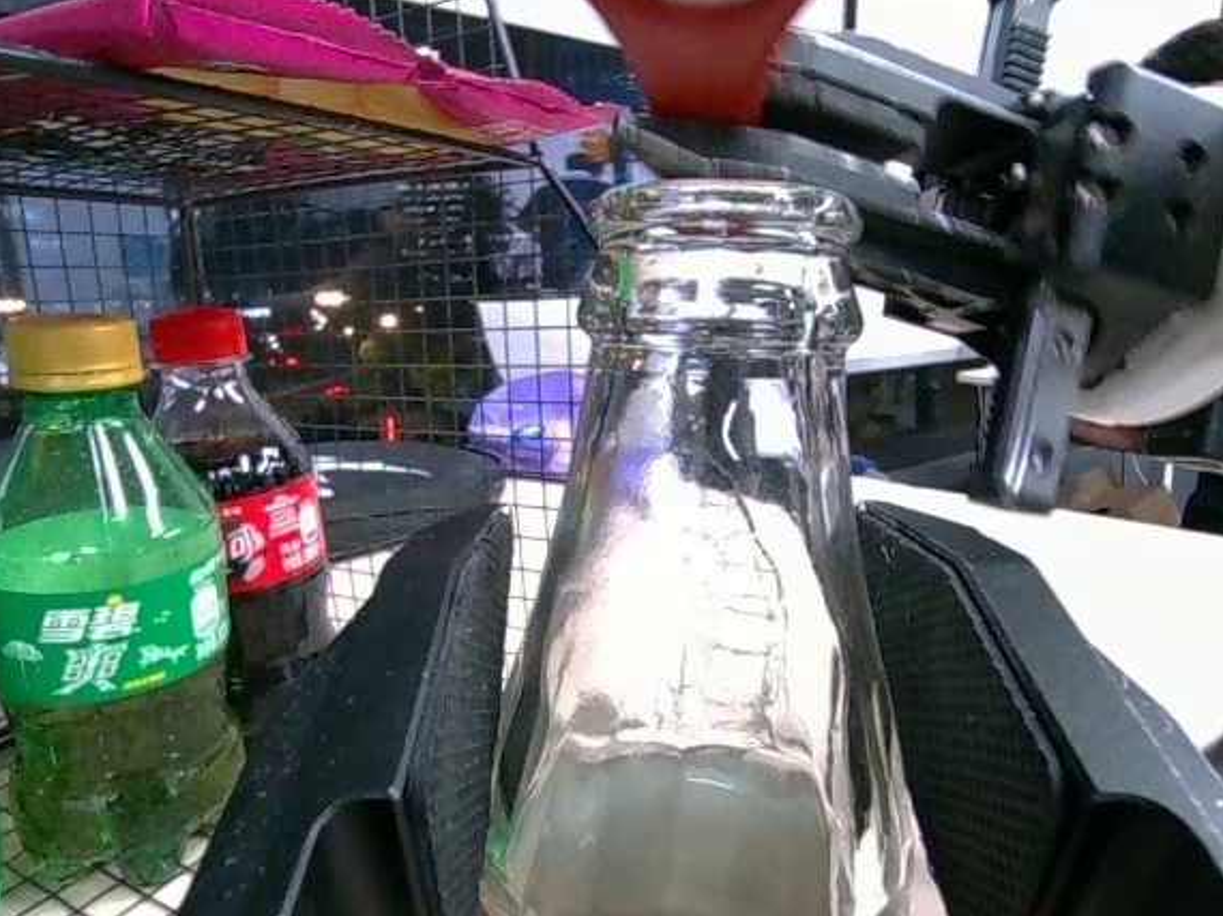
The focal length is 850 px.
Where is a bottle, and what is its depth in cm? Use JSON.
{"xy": [91, 537], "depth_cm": 21.5}
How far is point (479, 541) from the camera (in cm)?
9.5
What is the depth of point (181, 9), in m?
0.155
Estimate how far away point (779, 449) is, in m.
0.088
